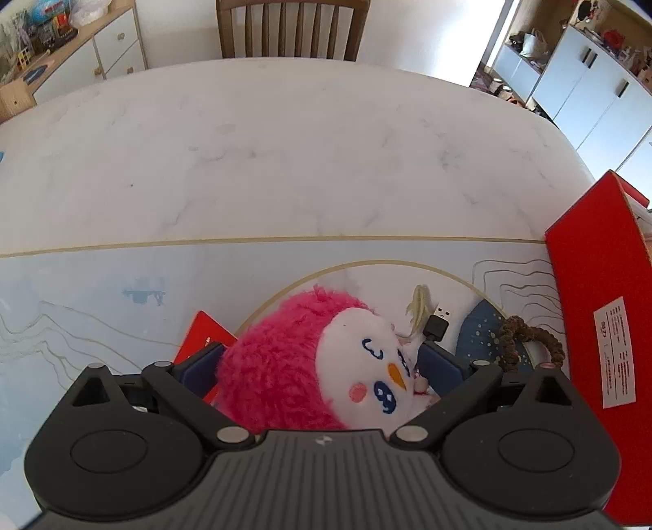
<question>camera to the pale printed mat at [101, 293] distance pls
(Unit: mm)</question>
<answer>I'd estimate 183 mm.</answer>
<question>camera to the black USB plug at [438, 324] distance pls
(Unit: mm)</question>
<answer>I'd estimate 193 mm.</answer>
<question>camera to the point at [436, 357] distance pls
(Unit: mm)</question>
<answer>I'd estimate 119 mm.</answer>
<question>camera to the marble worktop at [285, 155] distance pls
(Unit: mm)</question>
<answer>I'd estimate 256 mm.</answer>
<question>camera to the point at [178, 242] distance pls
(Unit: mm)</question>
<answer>I'd estimate 207 mm.</answer>
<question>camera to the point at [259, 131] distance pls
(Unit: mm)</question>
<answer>I'd estimate 268 mm.</answer>
